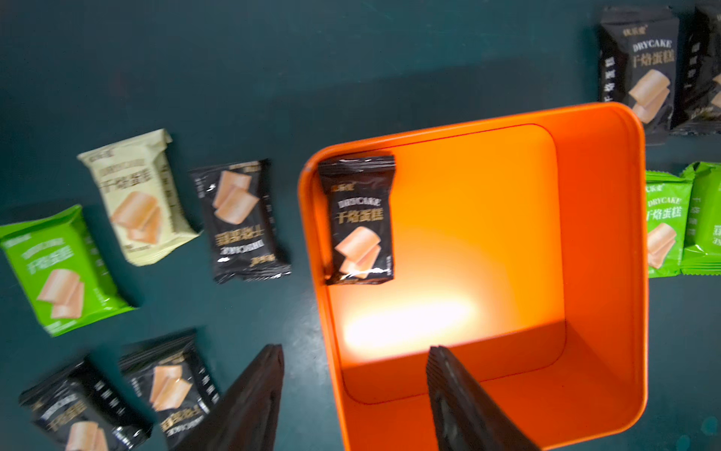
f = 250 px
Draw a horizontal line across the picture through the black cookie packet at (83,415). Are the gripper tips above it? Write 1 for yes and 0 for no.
1

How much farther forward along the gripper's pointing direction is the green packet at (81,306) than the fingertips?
6.3 centimeters

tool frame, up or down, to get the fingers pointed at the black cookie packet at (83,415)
down

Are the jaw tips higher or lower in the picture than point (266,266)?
lower

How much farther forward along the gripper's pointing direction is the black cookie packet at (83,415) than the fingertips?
3.6 centimeters

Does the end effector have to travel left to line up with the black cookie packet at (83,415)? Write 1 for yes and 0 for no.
1

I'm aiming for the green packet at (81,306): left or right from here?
left

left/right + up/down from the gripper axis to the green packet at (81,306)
18.3 centimeters left / 3.5 centimeters down

